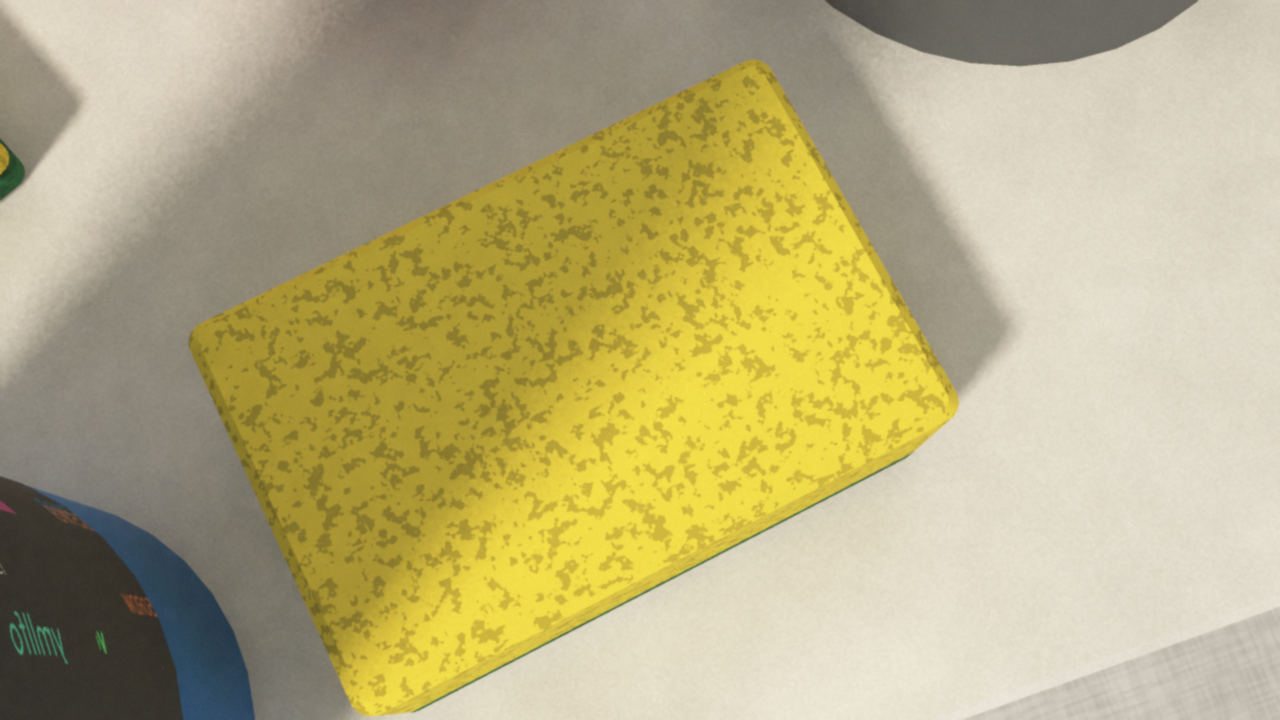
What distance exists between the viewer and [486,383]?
0.222 meters

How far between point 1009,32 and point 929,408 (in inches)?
3.26

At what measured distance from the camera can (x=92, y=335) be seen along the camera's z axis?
26.6 centimetres

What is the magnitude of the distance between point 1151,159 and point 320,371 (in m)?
0.159

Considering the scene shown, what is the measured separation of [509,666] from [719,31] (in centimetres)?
12.6

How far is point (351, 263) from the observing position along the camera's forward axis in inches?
8.91

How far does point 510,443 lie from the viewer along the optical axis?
8.66 inches

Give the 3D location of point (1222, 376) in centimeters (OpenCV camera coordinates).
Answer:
(10.6, 0.3, 26.3)

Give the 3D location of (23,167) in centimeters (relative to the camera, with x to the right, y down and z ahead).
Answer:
(-11.6, -3.6, 27.2)

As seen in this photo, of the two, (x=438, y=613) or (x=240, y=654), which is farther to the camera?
(x=240, y=654)

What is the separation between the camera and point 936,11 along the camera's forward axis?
262 mm

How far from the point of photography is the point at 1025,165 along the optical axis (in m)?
0.273

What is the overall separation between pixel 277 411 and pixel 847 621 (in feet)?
0.343

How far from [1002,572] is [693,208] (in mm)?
87

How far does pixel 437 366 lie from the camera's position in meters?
0.223

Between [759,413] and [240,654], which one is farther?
[240,654]

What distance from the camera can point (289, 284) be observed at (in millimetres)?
227

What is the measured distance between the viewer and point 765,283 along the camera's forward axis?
22.5 cm

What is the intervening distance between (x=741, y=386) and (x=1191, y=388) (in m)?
0.094

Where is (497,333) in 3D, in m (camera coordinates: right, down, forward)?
(-0.022, -0.004, 0.224)
